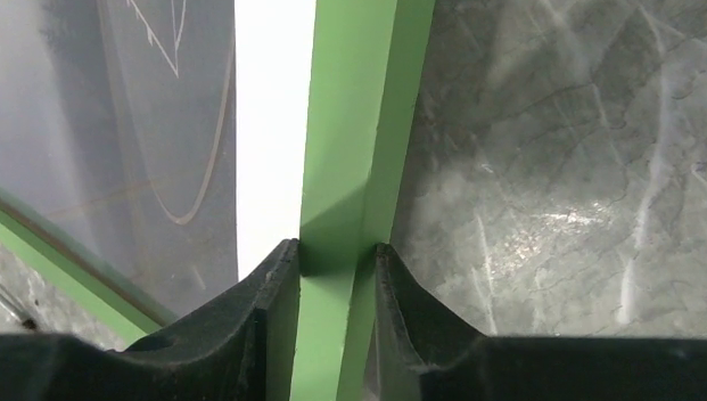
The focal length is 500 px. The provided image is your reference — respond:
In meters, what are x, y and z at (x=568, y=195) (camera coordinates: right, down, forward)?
(0.066, -0.002, 0.150)

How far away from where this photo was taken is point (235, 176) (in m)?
0.193

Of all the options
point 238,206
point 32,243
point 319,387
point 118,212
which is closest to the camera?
point 319,387

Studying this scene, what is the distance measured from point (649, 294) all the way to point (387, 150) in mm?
94

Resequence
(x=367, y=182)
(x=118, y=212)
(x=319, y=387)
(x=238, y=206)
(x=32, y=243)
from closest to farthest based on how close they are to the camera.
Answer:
(x=367, y=182) < (x=319, y=387) < (x=238, y=206) < (x=118, y=212) < (x=32, y=243)

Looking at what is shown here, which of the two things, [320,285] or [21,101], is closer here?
[320,285]

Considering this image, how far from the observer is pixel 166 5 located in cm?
18.0

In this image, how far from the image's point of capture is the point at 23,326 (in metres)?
0.412

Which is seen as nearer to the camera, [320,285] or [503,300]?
[320,285]

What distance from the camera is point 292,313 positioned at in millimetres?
121

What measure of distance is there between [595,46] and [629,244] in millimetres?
60

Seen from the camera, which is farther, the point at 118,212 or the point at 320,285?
the point at 118,212

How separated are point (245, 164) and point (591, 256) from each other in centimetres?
12.4

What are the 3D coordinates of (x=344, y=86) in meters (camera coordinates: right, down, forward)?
(-0.002, -0.028, 0.121)

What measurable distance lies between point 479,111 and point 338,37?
55 mm

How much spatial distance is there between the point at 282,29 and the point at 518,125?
7.8cm

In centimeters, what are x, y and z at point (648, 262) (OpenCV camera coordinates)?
(8.8, 1.9, 14.7)

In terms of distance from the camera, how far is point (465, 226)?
172mm

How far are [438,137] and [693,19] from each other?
0.244 ft

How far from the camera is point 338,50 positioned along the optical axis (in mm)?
119

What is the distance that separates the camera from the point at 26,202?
0.982ft

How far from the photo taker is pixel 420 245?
185 millimetres

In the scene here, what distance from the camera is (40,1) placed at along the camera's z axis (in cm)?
21.8
